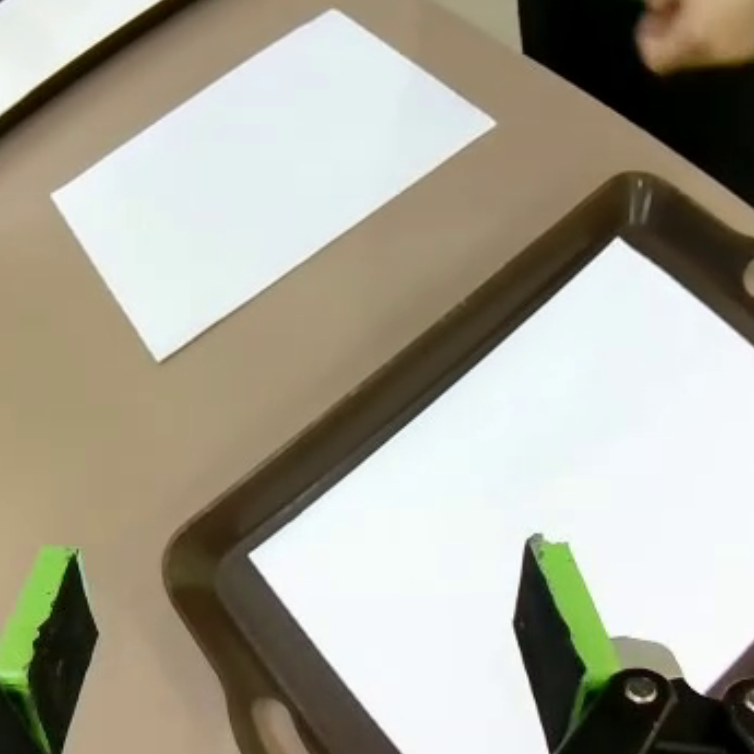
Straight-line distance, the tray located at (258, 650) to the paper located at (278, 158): 13.9 inches.
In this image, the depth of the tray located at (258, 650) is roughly 15.8 inches.
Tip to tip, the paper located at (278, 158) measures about 11.5 inches.
